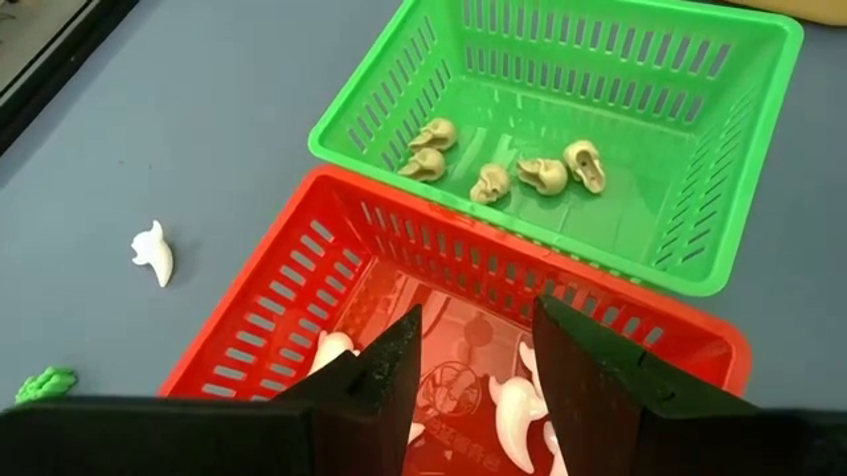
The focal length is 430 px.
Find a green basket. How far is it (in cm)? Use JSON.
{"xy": [645, 77], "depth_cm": 19.3}
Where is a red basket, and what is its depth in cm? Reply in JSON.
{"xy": [365, 251], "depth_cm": 20.4}
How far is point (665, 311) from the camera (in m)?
0.125
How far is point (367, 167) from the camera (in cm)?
16.7
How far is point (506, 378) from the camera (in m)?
0.177
